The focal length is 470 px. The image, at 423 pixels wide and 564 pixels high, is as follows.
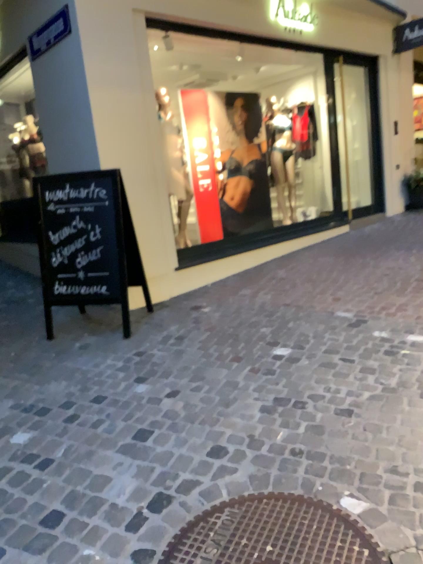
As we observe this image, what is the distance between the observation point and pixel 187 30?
440 centimetres

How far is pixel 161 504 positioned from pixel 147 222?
111 inches

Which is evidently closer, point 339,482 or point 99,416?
point 339,482

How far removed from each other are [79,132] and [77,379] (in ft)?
7.25

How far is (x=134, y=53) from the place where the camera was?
4.03m

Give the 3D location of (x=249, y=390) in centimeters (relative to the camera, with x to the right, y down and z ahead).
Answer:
(21, 62, 255)

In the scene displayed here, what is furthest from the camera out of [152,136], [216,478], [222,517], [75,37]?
[152,136]

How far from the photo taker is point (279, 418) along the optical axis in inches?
88.7

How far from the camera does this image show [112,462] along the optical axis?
2.07 m

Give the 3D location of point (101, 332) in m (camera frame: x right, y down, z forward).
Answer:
(-0.84, 0.44, 3.65)

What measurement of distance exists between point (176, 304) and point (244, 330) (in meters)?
1.02

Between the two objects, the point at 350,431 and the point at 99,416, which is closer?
the point at 350,431

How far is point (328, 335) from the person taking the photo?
3.14 m

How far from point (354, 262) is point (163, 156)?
2177 mm

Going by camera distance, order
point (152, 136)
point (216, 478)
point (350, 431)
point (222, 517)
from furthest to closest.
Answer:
1. point (152, 136)
2. point (350, 431)
3. point (216, 478)
4. point (222, 517)

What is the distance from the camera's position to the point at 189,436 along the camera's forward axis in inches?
86.3

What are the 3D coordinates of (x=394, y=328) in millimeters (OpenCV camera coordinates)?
(1212, 346, 3111)

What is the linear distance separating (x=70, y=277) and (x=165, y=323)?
31.8 inches

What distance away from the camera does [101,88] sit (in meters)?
3.89

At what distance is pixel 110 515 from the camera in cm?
177

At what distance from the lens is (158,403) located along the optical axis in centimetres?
250

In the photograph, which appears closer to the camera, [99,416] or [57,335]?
[99,416]

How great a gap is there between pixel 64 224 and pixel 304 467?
2.50 metres
